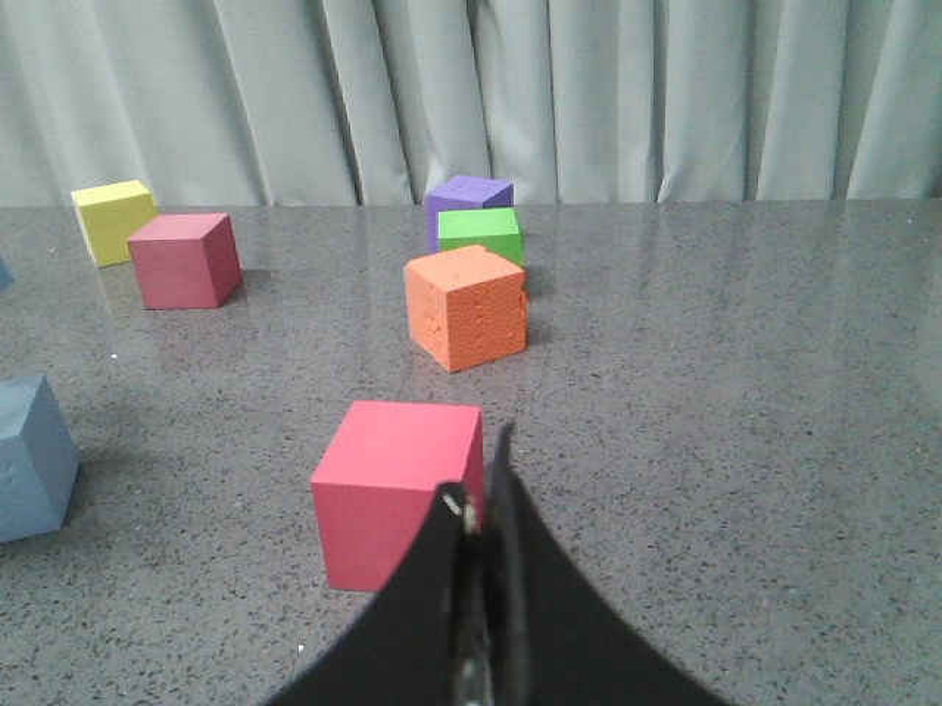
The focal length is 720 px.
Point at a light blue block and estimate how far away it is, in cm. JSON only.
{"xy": [37, 447], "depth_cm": 35.6}
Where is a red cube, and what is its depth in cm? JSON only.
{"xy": [184, 256], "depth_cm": 56.7}
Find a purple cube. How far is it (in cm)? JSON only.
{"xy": [462, 191], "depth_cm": 63.8}
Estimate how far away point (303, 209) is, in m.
0.811
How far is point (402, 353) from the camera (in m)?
0.507
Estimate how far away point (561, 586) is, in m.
0.081
